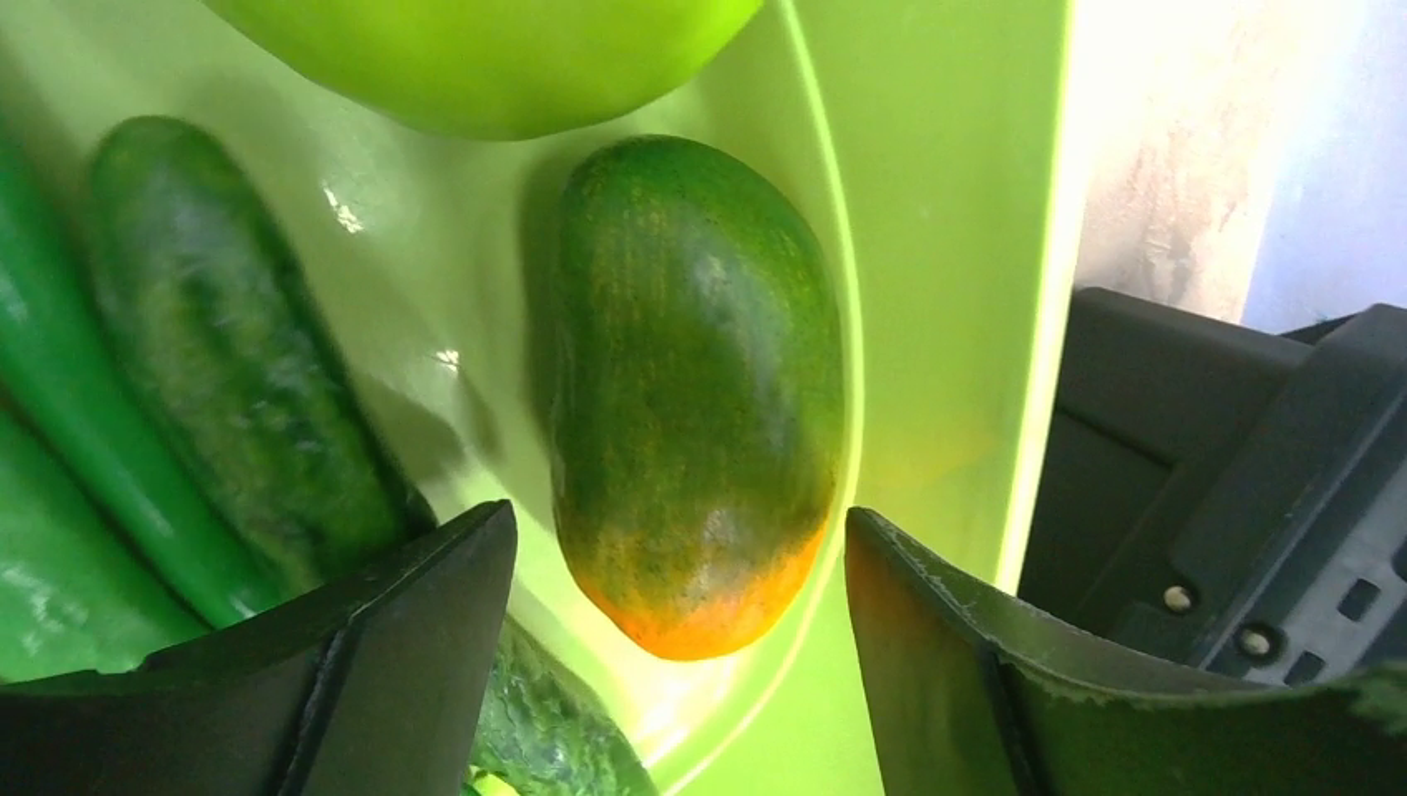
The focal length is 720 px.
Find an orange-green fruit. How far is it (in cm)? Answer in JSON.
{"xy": [696, 423], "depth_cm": 12.6}
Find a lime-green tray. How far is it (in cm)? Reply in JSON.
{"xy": [881, 100], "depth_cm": 12.0}
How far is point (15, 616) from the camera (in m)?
0.104
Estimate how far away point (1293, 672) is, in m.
0.193
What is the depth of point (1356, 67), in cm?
32.4
